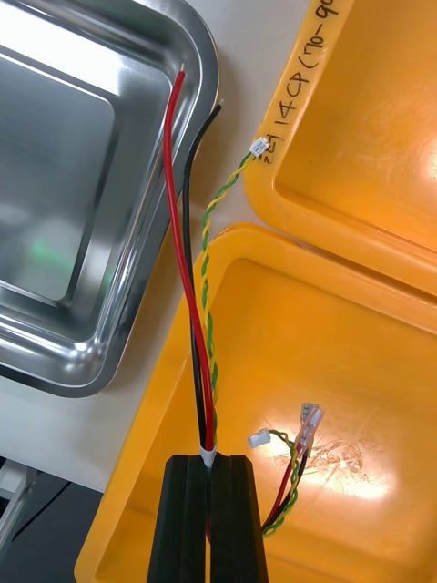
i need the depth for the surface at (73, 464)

0.324 m.

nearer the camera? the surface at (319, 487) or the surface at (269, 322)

The surface at (269, 322).

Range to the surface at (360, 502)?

0.314 m.

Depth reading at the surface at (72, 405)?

0.302 m.

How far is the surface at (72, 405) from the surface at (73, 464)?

0.065 m.

